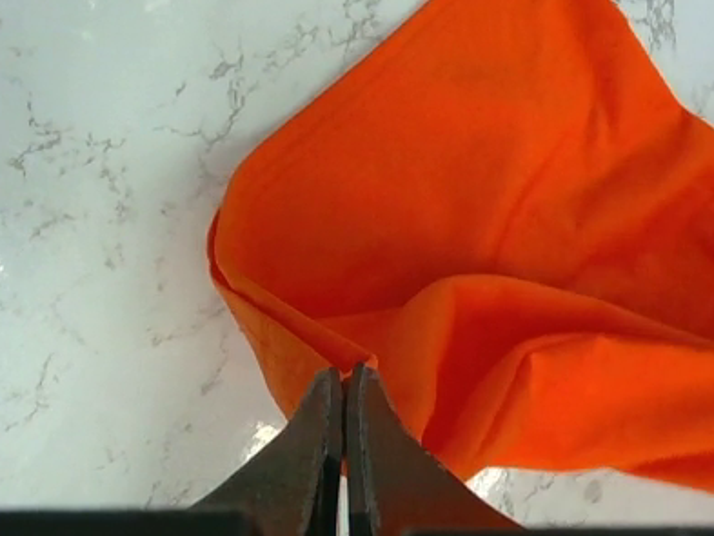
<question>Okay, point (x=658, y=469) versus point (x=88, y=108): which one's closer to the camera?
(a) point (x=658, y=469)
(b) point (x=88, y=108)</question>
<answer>b</answer>
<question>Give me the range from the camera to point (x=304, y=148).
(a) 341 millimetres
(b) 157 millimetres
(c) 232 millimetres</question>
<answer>a</answer>
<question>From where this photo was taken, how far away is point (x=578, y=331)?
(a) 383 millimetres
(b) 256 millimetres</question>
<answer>a</answer>
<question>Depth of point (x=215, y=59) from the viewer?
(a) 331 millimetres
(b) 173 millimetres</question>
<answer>a</answer>
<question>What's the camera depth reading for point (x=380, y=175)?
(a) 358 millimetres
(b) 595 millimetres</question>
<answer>a</answer>
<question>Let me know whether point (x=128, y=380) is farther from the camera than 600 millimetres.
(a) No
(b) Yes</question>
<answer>a</answer>
